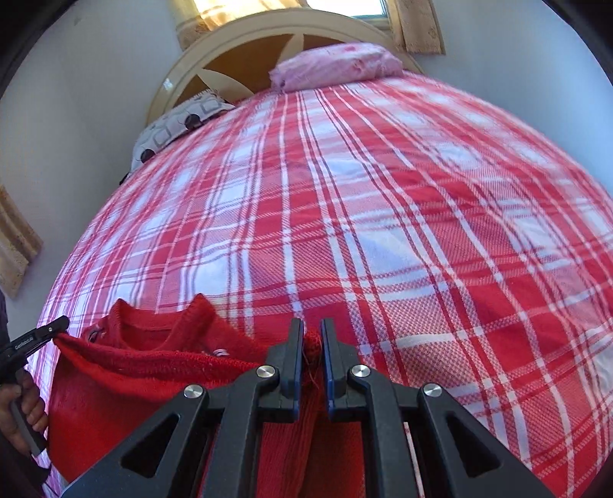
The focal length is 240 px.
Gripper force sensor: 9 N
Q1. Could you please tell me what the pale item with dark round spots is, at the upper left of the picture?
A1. It appears to be a pillow.

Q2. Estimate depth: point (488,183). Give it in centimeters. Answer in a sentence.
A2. Point (488,183) is at a depth of 19.7cm.

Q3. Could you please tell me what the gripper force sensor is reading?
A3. The gripper force sensor is reading 9 N.

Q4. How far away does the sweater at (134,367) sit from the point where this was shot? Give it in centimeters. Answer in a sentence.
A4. Relative to the camera, the sweater at (134,367) sits at a depth of 14.8cm.

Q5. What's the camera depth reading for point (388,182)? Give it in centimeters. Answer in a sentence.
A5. From the viewpoint of this photo, point (388,182) is 23.4cm away.

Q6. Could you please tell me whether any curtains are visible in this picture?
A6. Yes, there are curtains visible in the picture.

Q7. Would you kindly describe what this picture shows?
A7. A black gripper is in front of a red garment on a bed with a red and white plaid cover, while a hand holding another black gripper is at the left edge and pillows lie near a curved headboard.

